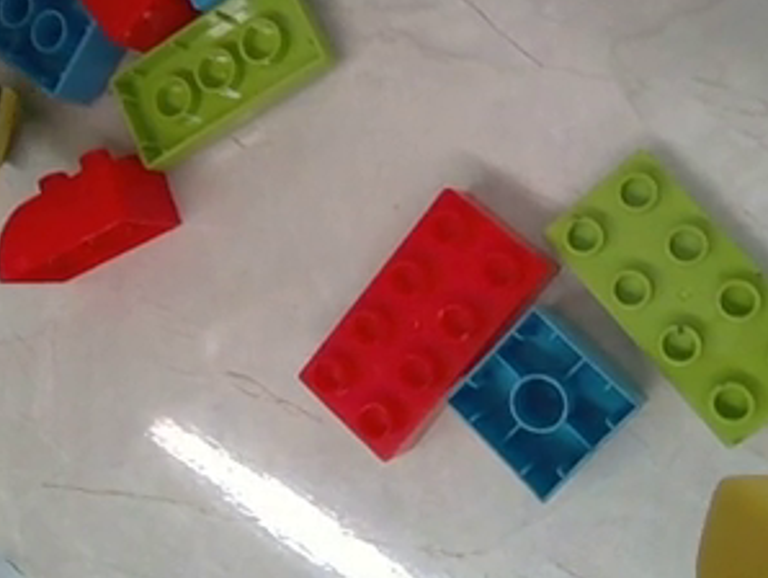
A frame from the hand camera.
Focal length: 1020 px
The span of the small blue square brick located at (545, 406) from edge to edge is 0.033 m.
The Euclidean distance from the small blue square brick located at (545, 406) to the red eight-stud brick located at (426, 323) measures 0.033 m.
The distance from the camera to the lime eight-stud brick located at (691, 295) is 0.231 m.
